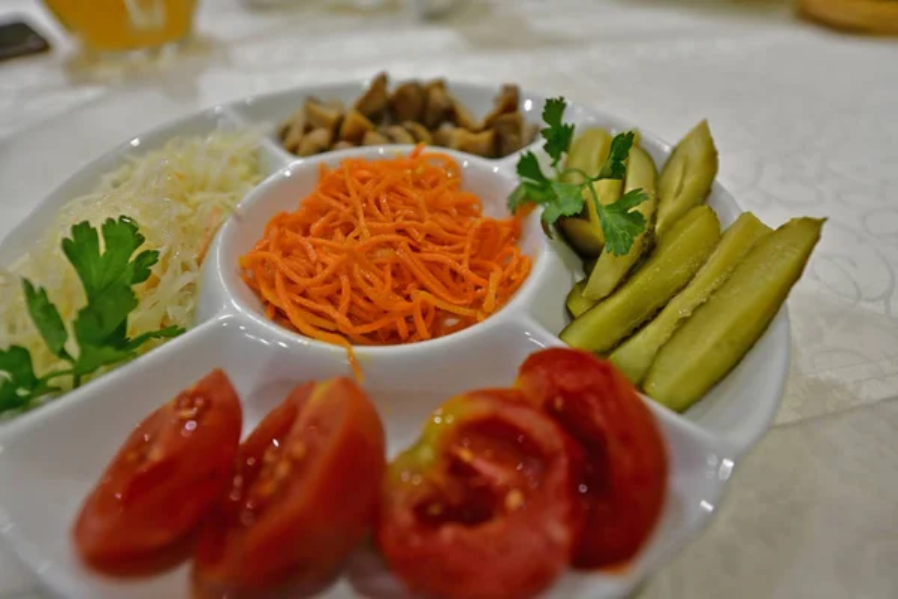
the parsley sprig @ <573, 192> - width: 1.9 inches
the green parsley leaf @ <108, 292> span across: 1.8 inches
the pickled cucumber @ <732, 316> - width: 0.8 inches
